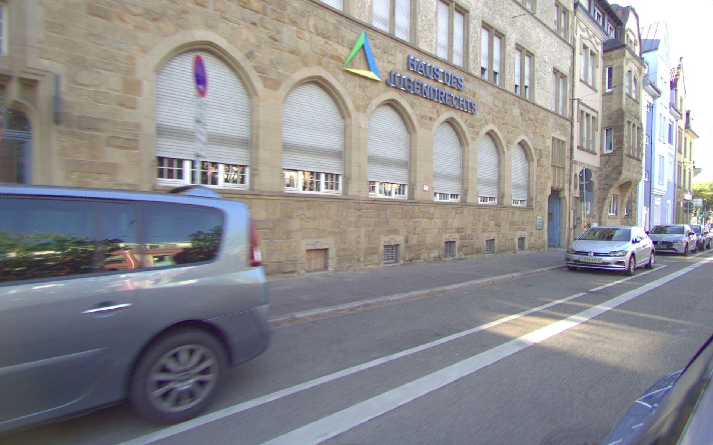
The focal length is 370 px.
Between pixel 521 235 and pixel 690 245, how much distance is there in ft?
28.3

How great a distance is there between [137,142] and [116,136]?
322 mm

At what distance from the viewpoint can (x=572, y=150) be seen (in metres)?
19.5

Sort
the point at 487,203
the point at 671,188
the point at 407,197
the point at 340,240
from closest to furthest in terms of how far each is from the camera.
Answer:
1. the point at 340,240
2. the point at 407,197
3. the point at 487,203
4. the point at 671,188

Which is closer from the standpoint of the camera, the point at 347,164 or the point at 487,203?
the point at 347,164

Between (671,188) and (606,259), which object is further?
(671,188)

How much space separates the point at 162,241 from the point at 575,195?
70.4 ft

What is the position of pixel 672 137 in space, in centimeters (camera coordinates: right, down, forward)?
(2955, -717, 3400)

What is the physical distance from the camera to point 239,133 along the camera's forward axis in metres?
8.05

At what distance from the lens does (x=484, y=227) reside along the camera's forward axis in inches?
551

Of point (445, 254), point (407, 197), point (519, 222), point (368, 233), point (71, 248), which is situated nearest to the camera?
point (71, 248)

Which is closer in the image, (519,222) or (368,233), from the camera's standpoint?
(368,233)

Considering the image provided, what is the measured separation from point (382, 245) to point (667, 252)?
53.8 feet

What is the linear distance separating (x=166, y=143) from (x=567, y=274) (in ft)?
35.2

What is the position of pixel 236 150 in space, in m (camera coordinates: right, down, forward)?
(-2.51, -1.41, 8.03)

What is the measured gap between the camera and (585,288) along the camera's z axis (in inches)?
328

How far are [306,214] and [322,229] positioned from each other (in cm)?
60

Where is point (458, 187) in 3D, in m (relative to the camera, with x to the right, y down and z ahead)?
(3.84, -1.08, 13.33)

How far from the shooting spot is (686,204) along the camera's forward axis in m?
39.0

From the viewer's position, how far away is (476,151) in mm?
13605

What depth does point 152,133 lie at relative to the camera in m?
6.71

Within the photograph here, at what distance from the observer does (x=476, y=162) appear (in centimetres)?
1357

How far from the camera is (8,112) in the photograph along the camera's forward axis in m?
5.76
